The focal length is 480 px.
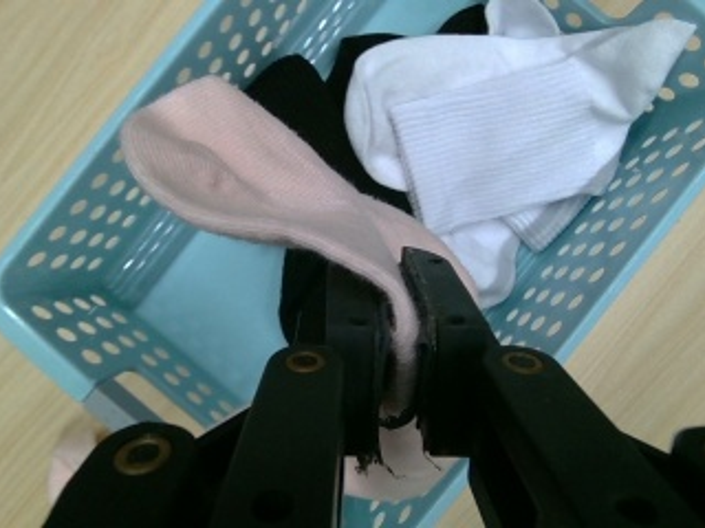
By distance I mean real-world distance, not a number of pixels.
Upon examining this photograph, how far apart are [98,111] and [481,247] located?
0.238m

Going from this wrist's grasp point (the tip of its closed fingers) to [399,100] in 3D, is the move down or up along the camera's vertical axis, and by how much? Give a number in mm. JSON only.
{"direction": "up", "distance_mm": 91}

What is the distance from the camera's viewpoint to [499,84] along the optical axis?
24.3 cm

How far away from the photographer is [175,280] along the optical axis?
27.8 centimetres

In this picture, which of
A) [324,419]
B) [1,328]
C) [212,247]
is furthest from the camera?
[212,247]

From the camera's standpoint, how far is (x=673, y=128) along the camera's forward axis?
0.806 feet

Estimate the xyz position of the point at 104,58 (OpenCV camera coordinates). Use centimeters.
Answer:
(-14.7, -12.2, 27.9)

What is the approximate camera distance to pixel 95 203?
0.220 m

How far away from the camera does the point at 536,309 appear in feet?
0.786

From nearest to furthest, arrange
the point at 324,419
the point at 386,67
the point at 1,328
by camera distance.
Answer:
the point at 324,419, the point at 1,328, the point at 386,67

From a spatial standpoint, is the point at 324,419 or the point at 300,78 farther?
the point at 300,78

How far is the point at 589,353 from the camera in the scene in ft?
0.929

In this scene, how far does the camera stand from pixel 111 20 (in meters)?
0.279

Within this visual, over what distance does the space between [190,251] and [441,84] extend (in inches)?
6.59

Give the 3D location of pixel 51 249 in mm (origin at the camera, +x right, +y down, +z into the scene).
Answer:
(-138, -7, 215)

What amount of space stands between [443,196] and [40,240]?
19.3 cm

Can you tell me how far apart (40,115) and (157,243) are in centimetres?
10.5

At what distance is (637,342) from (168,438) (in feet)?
0.968

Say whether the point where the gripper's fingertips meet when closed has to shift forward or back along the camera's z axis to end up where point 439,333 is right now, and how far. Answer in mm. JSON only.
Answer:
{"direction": "back", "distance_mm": 33}

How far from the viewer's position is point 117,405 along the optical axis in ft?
0.644

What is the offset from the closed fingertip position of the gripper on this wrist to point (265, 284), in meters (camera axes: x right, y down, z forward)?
(-0.058, 0.005, 0.165)

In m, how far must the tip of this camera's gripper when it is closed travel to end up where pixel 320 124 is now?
0.159

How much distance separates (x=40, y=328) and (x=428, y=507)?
0.180 meters

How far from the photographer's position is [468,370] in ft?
0.264

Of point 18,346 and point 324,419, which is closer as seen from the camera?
point 324,419

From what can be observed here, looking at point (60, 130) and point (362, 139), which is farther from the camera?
point (60, 130)

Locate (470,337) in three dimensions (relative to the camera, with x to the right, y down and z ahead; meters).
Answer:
(0.020, 0.012, 0.080)
